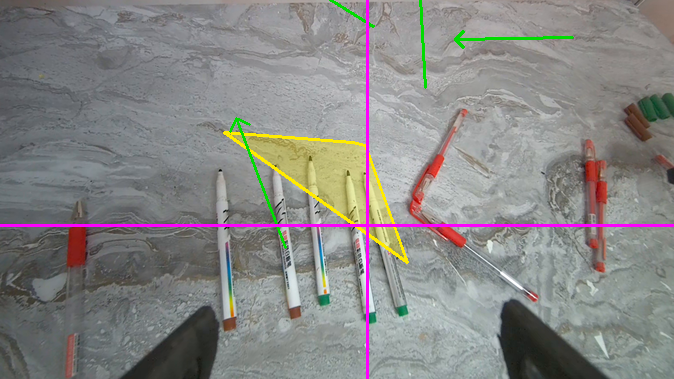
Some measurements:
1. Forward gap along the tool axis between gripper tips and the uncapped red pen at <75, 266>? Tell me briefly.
About 106mm.
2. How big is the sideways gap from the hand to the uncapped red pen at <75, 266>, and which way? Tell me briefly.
Something like 220mm to the left.
